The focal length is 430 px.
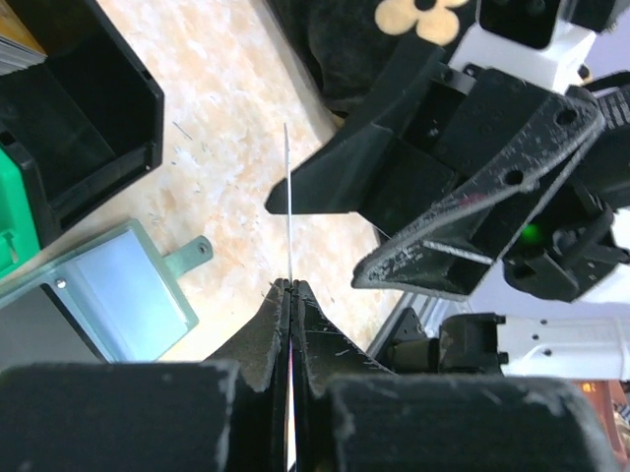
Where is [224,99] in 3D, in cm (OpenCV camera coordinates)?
(-10.0, -15.1, 46.5)

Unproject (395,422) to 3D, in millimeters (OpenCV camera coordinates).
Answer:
(6, 14, 31)

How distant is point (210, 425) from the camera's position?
0.03 meters

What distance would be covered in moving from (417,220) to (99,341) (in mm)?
244

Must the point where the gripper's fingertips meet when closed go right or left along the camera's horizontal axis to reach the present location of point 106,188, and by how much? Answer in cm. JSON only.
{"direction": "left", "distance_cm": 14.0}

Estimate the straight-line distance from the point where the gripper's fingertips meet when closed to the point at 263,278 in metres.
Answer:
0.30

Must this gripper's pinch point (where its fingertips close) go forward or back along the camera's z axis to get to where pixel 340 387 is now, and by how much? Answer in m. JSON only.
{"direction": "back", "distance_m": 0.115}

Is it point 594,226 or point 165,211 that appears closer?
point 594,226

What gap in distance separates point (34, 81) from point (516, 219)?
0.34 m

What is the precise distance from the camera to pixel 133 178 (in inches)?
12.25

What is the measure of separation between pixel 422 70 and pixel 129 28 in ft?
1.01

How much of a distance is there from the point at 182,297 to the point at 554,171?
28.5 cm

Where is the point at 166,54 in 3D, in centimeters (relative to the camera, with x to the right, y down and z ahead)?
(-14.9, -18.2, 41.6)

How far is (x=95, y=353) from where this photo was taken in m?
0.29

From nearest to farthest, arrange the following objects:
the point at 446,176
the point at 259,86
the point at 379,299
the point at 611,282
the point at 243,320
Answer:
1. the point at 446,176
2. the point at 611,282
3. the point at 243,320
4. the point at 259,86
5. the point at 379,299

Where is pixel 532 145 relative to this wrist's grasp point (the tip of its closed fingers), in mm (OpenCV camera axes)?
(99, -57, 34)

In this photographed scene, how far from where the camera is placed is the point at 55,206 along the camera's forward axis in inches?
9.85

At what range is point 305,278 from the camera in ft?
1.63

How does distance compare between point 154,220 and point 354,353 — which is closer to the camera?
point 354,353

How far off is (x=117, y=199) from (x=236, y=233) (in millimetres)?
126

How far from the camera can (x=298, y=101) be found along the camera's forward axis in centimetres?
57.6

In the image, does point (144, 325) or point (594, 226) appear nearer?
point (594, 226)

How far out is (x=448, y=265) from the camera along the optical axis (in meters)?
0.21

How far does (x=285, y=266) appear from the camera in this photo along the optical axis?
1.548ft

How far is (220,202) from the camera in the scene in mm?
421

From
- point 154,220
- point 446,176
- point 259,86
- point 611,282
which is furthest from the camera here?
point 259,86

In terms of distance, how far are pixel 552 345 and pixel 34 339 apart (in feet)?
1.53
